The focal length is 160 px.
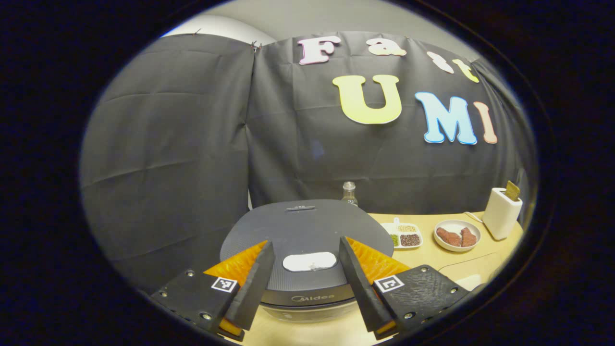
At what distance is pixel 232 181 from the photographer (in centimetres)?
78.9

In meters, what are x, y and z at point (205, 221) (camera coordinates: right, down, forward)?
(-0.520, 0.273, 0.624)

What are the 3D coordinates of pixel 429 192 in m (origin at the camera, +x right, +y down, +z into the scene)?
(0.611, 0.102, 0.589)

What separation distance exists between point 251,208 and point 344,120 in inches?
31.59

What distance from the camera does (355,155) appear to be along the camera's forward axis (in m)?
0.703

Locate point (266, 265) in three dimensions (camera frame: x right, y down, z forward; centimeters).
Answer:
(-3.8, 9.5, 11.5)

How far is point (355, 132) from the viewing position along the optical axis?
2.237 feet

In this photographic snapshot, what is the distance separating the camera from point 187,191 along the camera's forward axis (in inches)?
21.94

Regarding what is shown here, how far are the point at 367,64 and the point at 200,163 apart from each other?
1.079 meters

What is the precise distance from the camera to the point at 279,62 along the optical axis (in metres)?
0.772

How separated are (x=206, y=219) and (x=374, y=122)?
99.0 cm

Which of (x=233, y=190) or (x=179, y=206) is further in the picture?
(x=233, y=190)

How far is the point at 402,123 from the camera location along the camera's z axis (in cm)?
59.8

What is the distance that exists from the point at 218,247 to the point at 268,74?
1261 millimetres

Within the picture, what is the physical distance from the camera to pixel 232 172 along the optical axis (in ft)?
2.584

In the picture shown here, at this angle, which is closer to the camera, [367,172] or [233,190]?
[367,172]

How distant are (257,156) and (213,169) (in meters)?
0.286

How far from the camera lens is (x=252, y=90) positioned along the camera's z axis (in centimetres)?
83.3

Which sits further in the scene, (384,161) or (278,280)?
(384,161)

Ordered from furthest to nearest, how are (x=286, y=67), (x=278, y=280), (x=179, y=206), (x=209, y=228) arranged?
(x=286, y=67)
(x=209, y=228)
(x=179, y=206)
(x=278, y=280)

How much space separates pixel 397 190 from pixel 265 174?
2.396 ft

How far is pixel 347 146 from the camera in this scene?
27.85 inches

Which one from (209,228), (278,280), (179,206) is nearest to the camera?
(278,280)
